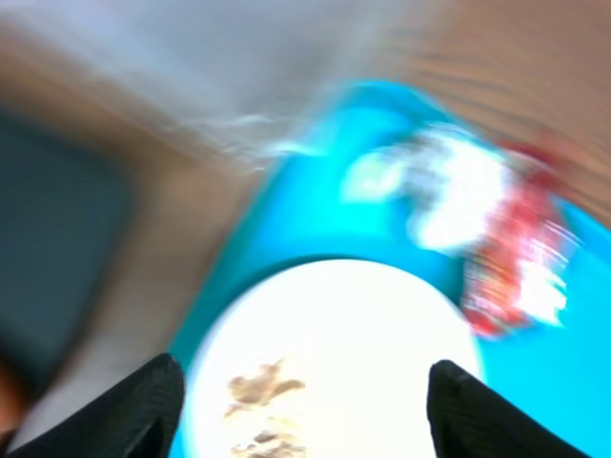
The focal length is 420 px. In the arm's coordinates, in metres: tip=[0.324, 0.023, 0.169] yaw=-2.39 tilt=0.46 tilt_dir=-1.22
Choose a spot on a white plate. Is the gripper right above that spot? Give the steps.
White plate: pixel (349, 313)
Where the gripper would land: (253, 273)
Error right in the picture ≈ 0.062 m
Error up in the picture ≈ -0.027 m
Picture right, in the arm's axes = (cos(yaw), sin(yaw)) = (cos(-2.39), sin(-2.39)) = (-0.731, -0.683)
Picture up, in the arm's axes = (-sin(yaw), cos(yaw)) = (0.683, -0.731)
Move = error right * picture right + error up * picture up = 0.062 * (-0.731, -0.683) + (-0.027) * (0.683, -0.731) = (-0.064, -0.023) m
Goal = tip + move = (0.324, 0.023) + (-0.064, -0.023) = (0.260, 0.000) m
Distance to move = sqrt((-0.064)^2 + (-0.023)^2) = 0.068 m
Lined up (within 0.02 m)? 0.068 >= 0.02, so no
